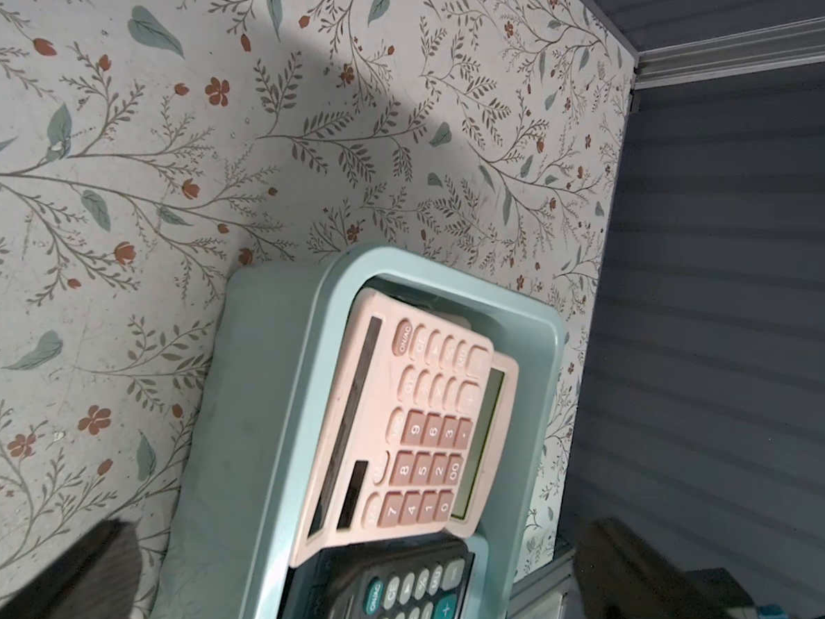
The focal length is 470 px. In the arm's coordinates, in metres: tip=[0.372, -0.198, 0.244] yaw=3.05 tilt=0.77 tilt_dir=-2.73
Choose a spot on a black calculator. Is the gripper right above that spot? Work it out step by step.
Black calculator: pixel (373, 600)
Going straight down, the gripper lands at: (91, 333)
Error right in the picture ≈ 0.098 m
Error up in the picture ≈ -0.128 m
Picture right, in the arm's axes = (cos(yaw), sin(yaw)) = (cos(3.05), sin(3.05)) = (-0.996, 0.091)
Picture up, in the arm's axes = (-sin(yaw), cos(yaw)) = (-0.091, -0.996)
Move = error right × picture right + error up × picture up = 0.098 × (-0.996, 0.091) + (-0.128) × (-0.091, -0.996) = (-0.086, 0.136) m
New position = tip + move = (0.372, -0.198) + (-0.086, 0.136) = (0.286, -0.062) m
Distance to move = √((-0.086)² + 0.136²) = 0.161 m
Lined up (within 0.02 m)? 0.161 ≥ 0.02, so no
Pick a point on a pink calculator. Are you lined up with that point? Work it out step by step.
Pink calculator: pixel (419, 406)
Going straight down, the gripper lands at: (91, 333)
Error right in the picture ≈ 0.133 m
Error up in the picture ≈ -0.037 m
Picture right, in the arm's axes = (cos(yaw), sin(yaw)) = (cos(3.05), sin(3.05)) = (-0.996, 0.091)
Picture up, in the arm's axes = (-sin(yaw), cos(yaw)) = (-0.091, -0.996)
Move = error right × picture right + error up × picture up = 0.133 × (-0.996, 0.091) + (-0.037) × (-0.091, -0.996) = (-0.129, 0.049) m
New position = tip + move = (0.372, -0.198) + (-0.129, 0.049) = (0.243, -0.149) m
Distance to move = √((-0.129)² + 0.049²) = 0.138 m
Lined up (within 0.02 m)? 0.138 ≥ 0.02, so no
